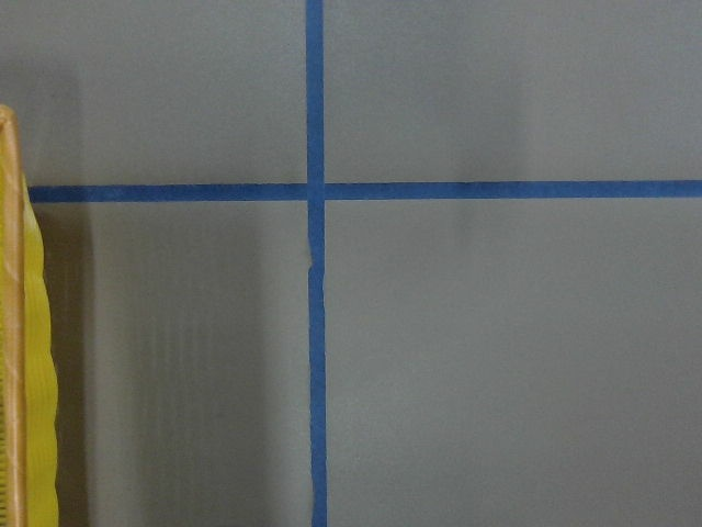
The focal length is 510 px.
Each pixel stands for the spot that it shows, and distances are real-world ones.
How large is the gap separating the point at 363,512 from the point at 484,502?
0.077 m

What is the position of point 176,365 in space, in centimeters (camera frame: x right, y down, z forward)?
(-10.8, 6.3, 31.1)

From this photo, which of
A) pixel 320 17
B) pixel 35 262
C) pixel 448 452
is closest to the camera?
pixel 35 262

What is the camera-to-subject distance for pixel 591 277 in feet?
1.012

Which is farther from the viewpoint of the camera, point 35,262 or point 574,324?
point 574,324

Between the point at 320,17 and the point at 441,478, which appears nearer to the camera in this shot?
the point at 320,17

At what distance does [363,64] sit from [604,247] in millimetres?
181

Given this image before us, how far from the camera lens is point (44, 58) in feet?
0.967

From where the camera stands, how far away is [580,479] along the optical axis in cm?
32.0

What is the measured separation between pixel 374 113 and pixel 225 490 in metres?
0.250

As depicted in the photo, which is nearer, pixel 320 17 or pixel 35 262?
pixel 35 262

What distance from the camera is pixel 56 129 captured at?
0.297 metres

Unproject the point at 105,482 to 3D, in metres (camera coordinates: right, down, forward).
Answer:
(-0.155, 0.138, 0.318)

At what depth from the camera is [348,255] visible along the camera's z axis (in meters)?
0.307

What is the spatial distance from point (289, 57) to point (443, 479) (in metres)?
0.274

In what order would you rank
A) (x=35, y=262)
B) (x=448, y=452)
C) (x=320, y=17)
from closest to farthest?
(x=35, y=262) → (x=320, y=17) → (x=448, y=452)

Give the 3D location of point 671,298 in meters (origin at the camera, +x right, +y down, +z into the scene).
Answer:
(0.195, 0.022, 0.310)

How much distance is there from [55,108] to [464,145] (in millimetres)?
242

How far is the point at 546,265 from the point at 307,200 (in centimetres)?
15.0

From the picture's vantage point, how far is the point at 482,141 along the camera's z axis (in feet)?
0.987

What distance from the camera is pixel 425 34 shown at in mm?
295

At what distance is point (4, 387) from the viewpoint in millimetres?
241

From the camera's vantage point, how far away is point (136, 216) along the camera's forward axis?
0.302m
